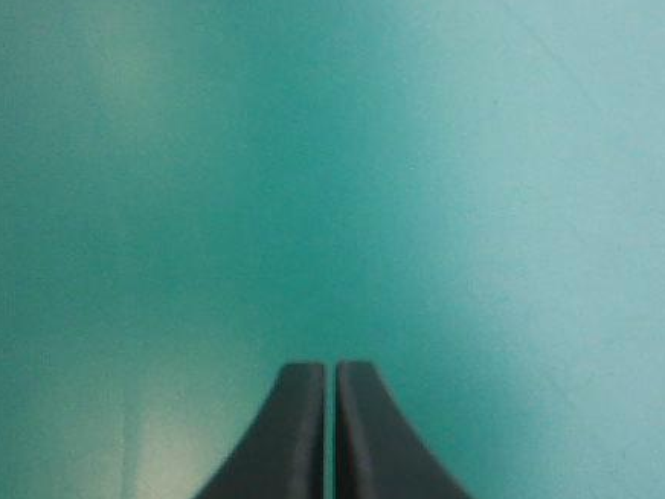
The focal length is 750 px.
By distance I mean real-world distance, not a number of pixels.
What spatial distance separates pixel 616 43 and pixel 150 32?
23.4 cm

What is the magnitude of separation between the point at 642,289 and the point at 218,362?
19.6cm

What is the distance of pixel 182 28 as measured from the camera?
393 mm

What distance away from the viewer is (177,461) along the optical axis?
14.22 inches

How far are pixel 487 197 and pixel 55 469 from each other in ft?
0.80

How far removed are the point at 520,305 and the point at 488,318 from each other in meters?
0.01

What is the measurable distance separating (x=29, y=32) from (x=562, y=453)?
343 mm

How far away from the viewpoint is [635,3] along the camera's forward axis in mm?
352

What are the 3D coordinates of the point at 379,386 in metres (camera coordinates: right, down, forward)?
(0.006, 0.019, 0.105)

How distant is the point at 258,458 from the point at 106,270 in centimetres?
31.2

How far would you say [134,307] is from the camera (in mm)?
376

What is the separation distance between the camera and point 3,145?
0.40 m

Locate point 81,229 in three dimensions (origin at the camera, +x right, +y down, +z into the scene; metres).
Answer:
(-0.129, -0.010, 0.387)

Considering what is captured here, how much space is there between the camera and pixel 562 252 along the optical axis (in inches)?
13.51

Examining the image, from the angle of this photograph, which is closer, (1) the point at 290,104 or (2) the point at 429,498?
(2) the point at 429,498

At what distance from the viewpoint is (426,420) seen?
344 mm

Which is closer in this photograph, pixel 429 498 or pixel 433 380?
pixel 429 498

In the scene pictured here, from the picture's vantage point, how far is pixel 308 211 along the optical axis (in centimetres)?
36.7

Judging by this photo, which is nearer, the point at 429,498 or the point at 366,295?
the point at 429,498

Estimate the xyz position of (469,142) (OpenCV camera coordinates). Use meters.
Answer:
(0.065, -0.051, 0.357)

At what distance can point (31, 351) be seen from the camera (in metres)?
0.38
